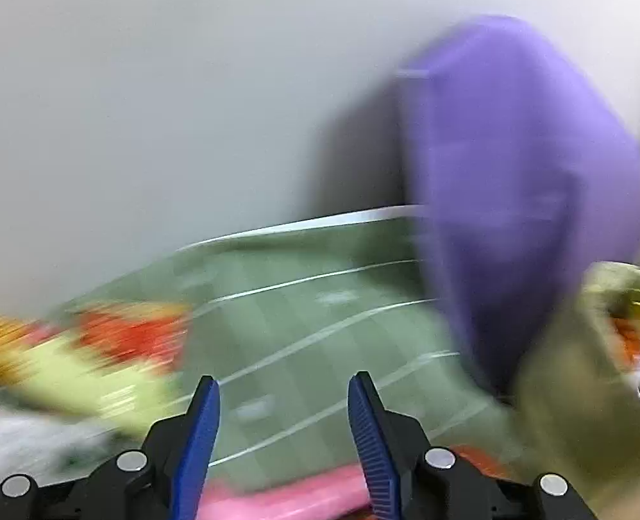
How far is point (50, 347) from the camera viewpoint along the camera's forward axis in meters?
0.178

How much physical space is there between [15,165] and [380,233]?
252 millimetres

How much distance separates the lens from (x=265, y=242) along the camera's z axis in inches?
10.49

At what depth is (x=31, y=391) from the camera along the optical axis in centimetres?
16.4

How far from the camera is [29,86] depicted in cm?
14.4

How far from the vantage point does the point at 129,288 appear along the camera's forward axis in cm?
23.2

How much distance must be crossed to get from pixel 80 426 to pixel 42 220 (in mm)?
120

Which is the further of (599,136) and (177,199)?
(599,136)

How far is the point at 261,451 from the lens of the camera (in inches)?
8.94

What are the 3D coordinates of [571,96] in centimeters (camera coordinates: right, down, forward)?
(25.3, -16.7, 31.1)

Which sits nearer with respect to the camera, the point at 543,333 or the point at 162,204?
the point at 162,204

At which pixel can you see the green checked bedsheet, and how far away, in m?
(317, 331), 0.255 m

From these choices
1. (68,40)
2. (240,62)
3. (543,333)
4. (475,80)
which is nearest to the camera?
(68,40)

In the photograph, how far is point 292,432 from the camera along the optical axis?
0.774ft

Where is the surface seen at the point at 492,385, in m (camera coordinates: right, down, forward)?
(0.171, 0.117, 0.345)

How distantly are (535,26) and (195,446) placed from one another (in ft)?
1.669

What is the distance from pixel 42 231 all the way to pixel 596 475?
0.407 metres

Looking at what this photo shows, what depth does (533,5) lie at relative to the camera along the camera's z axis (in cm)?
33.1

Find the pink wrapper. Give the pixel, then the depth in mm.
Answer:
(285, 508), 178 mm
